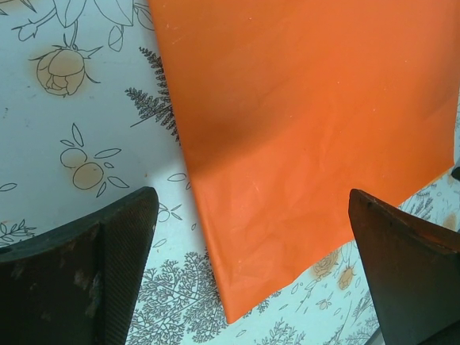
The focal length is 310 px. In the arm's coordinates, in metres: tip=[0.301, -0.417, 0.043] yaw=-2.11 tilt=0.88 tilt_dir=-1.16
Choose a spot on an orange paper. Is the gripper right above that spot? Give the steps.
Orange paper: at (314, 74)
Going straight down, the gripper lands at: (225, 182)
Offset right in the image ≈ 0.063 m
Offset up in the image ≈ 0.059 m
Image right, in the arm's axes = (cos(yaw), sin(yaw)) = (cos(-2.11), sin(-2.11)) = (-0.513, -0.858)
Image up, in the arm's axes = (-sin(yaw), cos(yaw)) = (0.858, -0.513)
Move = offset right * image right + offset up * image up = 0.063 * (-0.513, -0.858) + 0.059 * (0.858, -0.513) = (0.018, -0.084) m
Target = tip + move = (0.301, -0.417) + (0.018, -0.084) = (0.319, -0.501) m
Distance to move = sqrt(0.018^2 + (-0.084)^2) = 0.086 m
Lined up (within 0.02 m)? 0.086 >= 0.02, so no
